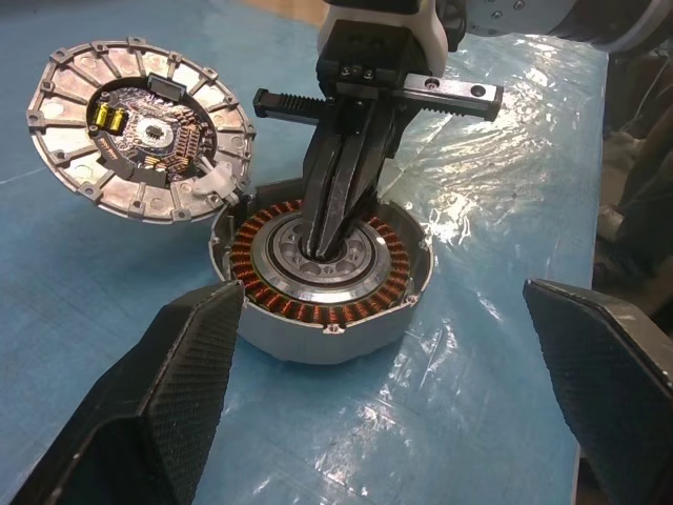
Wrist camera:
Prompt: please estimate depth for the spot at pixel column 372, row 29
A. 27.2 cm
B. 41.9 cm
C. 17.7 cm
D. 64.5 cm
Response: C

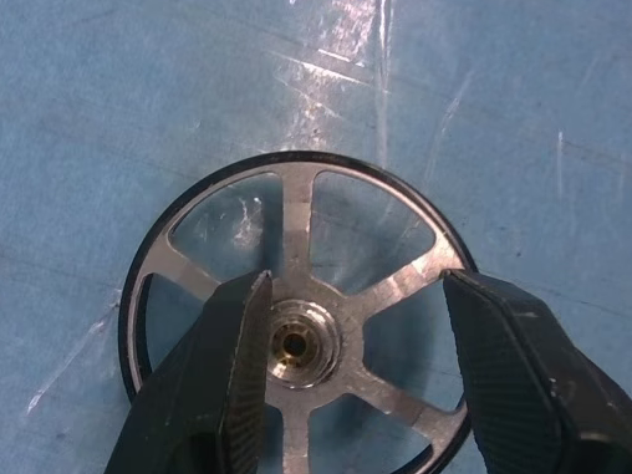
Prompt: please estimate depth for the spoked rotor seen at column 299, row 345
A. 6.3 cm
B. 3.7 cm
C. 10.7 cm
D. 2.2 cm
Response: C

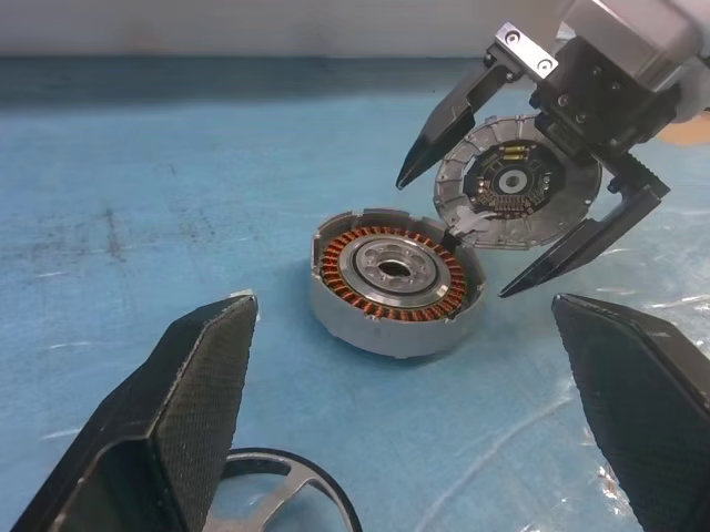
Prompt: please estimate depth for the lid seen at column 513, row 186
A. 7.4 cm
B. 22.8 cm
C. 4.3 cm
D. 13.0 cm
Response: B

